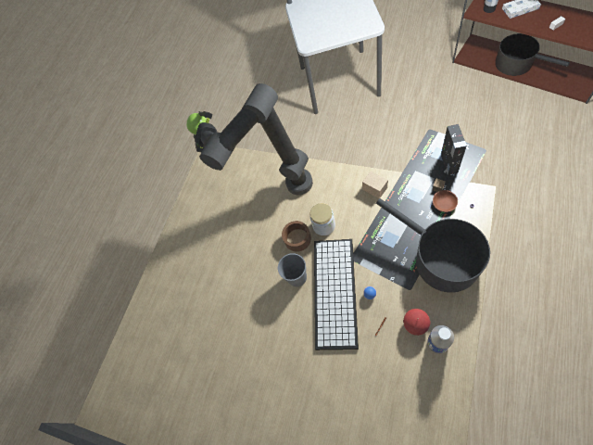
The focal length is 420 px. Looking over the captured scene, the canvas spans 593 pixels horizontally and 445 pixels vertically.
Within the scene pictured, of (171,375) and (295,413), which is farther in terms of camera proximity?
(171,375)

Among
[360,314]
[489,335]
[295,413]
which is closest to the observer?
[295,413]

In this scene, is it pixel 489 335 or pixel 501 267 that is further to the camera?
pixel 501 267

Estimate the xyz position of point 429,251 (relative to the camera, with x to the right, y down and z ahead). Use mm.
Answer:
(428, 94, 1349)

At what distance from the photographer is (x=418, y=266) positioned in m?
1.302

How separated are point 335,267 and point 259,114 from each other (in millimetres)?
540

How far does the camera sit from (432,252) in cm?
134.6

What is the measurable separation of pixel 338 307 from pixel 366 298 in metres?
0.091

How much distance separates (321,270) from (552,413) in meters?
1.107

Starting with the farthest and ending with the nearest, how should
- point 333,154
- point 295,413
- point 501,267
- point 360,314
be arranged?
1. point 333,154
2. point 501,267
3. point 360,314
4. point 295,413

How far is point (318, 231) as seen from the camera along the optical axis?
55.60 inches

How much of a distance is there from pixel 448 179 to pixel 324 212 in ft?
1.515

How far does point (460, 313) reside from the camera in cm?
125.4

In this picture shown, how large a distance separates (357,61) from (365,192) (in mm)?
1429

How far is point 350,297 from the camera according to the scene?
1.314 metres

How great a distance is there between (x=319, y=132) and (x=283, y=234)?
115.2 centimetres

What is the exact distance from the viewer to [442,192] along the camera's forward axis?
1.421m

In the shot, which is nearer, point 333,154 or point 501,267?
point 501,267

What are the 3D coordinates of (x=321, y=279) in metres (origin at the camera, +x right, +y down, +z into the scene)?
(0.082, 0.184, 1.355)

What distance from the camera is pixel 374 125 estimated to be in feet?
7.754

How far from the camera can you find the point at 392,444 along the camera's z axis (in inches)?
44.67

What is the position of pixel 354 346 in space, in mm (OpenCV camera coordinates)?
(173, 369, 1250)

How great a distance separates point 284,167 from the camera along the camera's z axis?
4.564 ft
